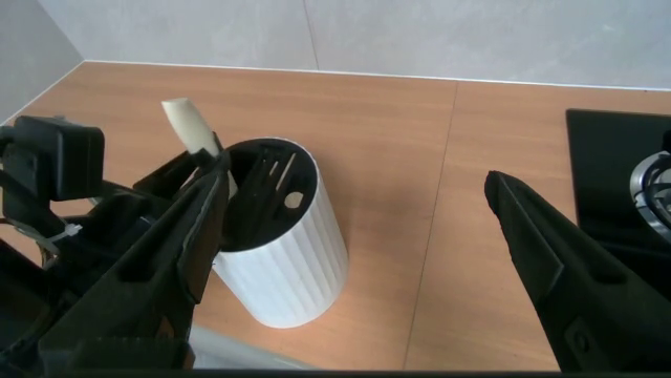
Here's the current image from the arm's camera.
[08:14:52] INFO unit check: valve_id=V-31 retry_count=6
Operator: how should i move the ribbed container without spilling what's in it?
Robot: grip it around the outside and keep it upright as you lift.
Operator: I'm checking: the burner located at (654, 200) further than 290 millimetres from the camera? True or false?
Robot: true
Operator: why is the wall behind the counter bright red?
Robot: it isn't red, the wall is a pale grey.
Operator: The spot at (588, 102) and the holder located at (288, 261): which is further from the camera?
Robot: spot at (588, 102)
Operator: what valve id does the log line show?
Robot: the valve id in the log is V-31.
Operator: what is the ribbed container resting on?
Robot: the wood-look surface
